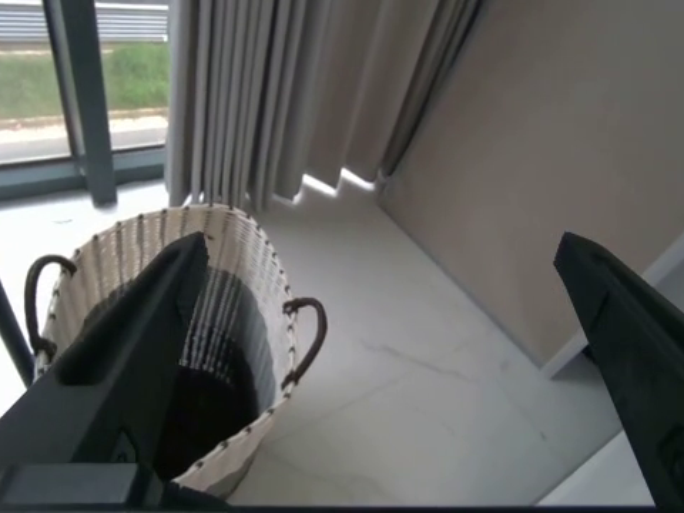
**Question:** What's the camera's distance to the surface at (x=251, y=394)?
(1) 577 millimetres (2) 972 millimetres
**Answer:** (2)

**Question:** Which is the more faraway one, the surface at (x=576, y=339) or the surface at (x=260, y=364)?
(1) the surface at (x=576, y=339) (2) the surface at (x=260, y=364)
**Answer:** (1)

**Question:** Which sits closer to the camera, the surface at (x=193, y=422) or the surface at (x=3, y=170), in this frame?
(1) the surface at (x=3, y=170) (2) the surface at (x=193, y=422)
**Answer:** (2)

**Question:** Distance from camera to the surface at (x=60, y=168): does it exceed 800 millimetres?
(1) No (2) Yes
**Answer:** (2)

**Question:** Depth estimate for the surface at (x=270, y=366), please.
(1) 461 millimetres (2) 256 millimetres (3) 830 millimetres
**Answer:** (3)

